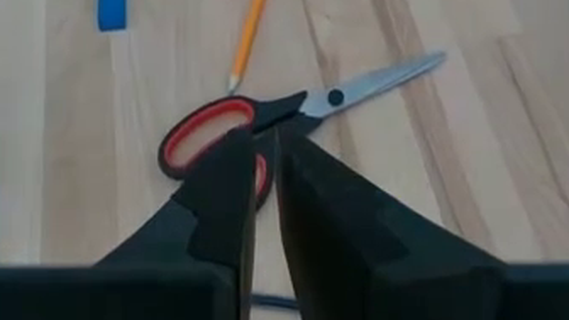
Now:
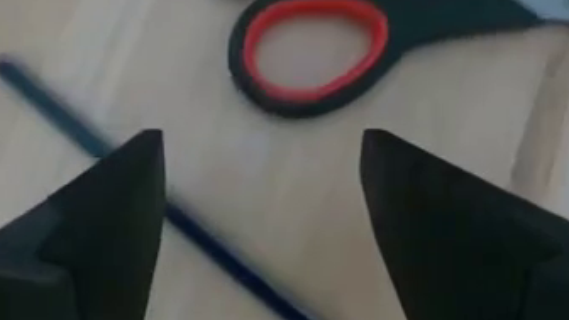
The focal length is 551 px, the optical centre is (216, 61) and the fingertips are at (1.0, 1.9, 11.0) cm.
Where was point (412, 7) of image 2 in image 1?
[269, 142]
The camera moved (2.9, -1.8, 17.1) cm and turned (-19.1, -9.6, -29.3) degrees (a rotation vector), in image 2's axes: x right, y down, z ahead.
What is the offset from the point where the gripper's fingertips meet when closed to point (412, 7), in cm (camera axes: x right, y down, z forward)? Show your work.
Match in image 1: (269, 142)
Lens distortion: small
Without the rotation = (269, 142) rotated by (19.1, 9.6, 29.3) degrees = (360, 4)
Parallax in x = 360 - 412 = -52 px
Pixels from centre = 360 - 216 = 144 px
Depth = (focal length * move right - pixels from centre * move ahead) / parallax = (551 * 2.9 - 144 * 17.1) / (-52) = (1597.9 - 2462.4) / (-52) = -864.5 / (-52) = 16.6 cm
Right of the camera = (x - centre x) * depth / focal length = (412 - 216) * 16.6 / 551 = 5.9 cm
Down from the camera = (y - centre y) * depth / focal length = (7 - 61) * 16.6 / 551 = -1.6 cm
Offset = (right, down, depth) - fingertips = (5.9, -1.6, 16.6) - (1.0, 1.9, 11.0) = (4.9, -3.5, 5.6) cm
Between the fingers? no
